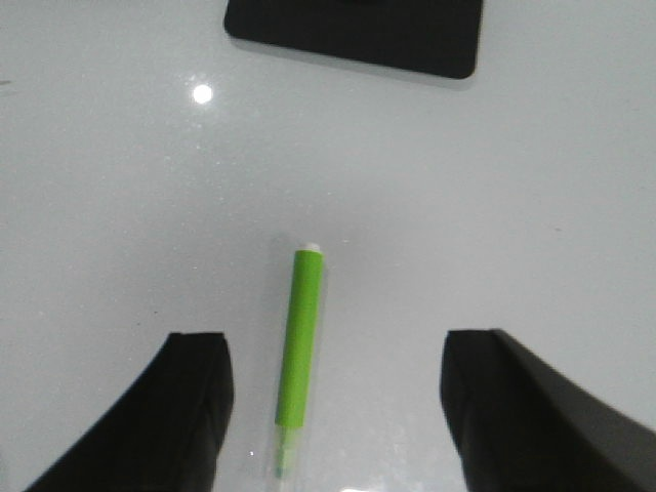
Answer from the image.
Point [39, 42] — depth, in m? 0.323 meters
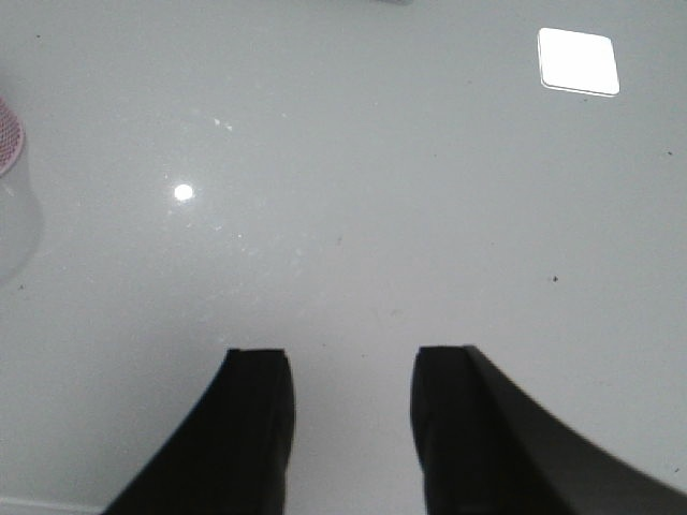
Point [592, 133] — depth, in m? 0.430 meters
